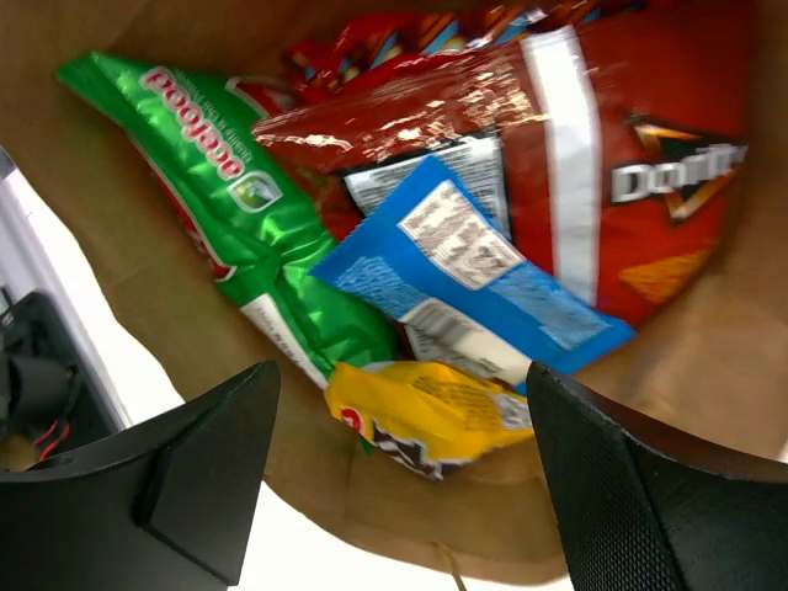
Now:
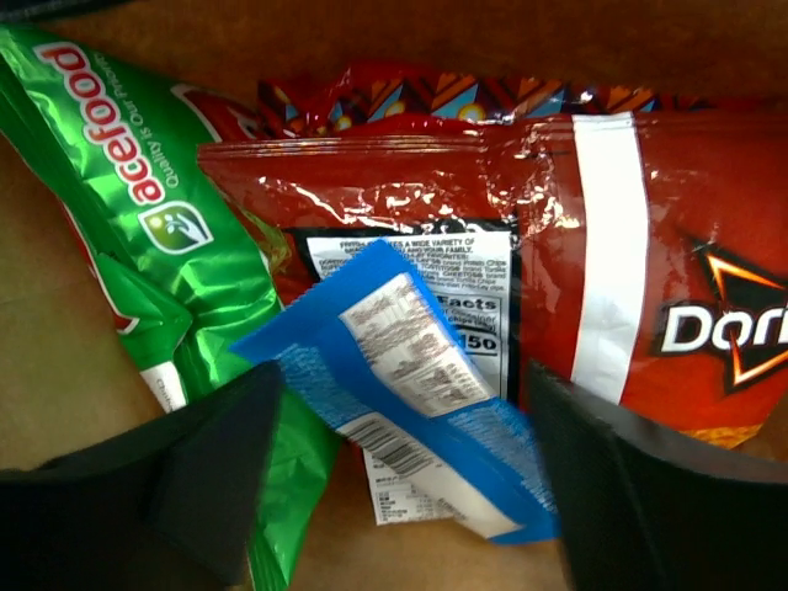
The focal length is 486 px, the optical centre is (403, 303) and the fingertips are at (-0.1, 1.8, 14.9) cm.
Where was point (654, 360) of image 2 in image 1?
[612, 209]
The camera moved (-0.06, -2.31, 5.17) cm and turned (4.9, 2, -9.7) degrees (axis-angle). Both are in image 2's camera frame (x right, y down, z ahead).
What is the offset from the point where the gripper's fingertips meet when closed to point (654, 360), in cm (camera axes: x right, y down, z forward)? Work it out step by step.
Match in image 1: (612, 209)
Lens distortion: small
Corrected for the turn = (612, 209) rotated by (-4.9, -2, 9.7) degrees = (599, 286)
Parallax in y = 286 - 360 = -74 px
Pixels from centre = 286 - 303 = -17 px
Depth = (focal length · move down - pixels from centre · move ahead) / parallax = (486 · (-2.31) - (-17) · 5.17) / (-74) = (-1122.66 - (-87.89)) / (-74) = -1034.77 / (-74) = 14.0 cm
Right of the camera = (x - centre x) · depth / focal length = (654 - 403) · 14.0 / 486 = 7.2 cm
Down from the camera = (y - centre y) · depth / focal length = (360 - 303) · 14.0 / 486 = 1.6 cm
From the fingertips = (right, down, depth) - fingertips = (7.2, 1.6, 14.0) - (-0.1, 1.8, 14.9) = (7.3, -0.2, -0.9) cm
Would closing now pinch that exact spot? no
